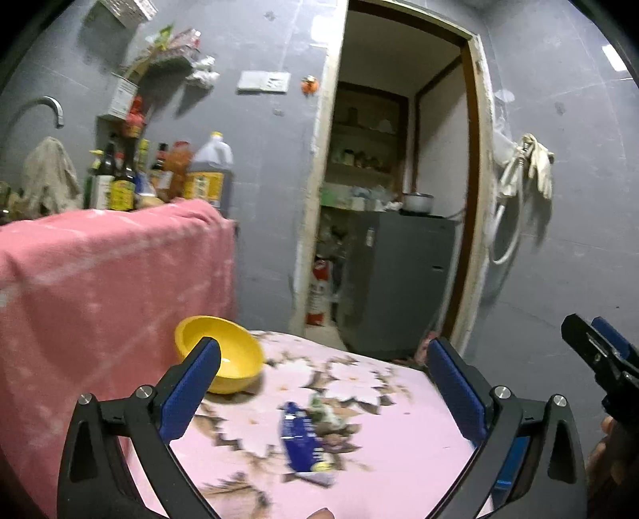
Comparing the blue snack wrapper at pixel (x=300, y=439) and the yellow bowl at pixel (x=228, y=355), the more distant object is the yellow bowl.
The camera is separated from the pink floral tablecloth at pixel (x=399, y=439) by 27.5 centimetres.
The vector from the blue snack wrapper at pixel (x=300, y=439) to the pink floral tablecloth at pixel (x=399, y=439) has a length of 14.3 centimetres.
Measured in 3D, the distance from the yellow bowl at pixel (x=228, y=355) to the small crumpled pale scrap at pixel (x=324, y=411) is 19.0 centimetres.
